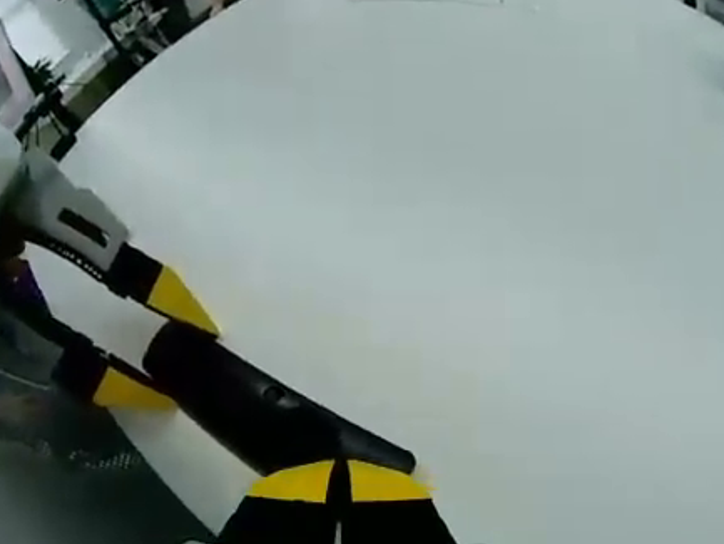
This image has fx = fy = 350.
What is the true 3D distance from pixel (189, 151) to pixel (484, 171)? I need it in cm. 25.6 cm
Quick one: depth of pixel (554, 288)? I need it in cm. 15.3 cm
What's the distance to pixel (423, 12) from the camera position? I need it in cm. 34.6 cm
Kindly provide the distance between pixel (554, 288) and pixel (565, 139). I need it in cm. 11.5 cm
What's the 3D distance pixel (423, 12) to pixel (341, 313)? I need it in cm. 39.5 cm
How far does pixel (403, 379) lie from the point of view of this shot? I need it in cm. 14.9 cm
What's the depth to pixel (189, 151)? I need it in cm. 28.9 cm
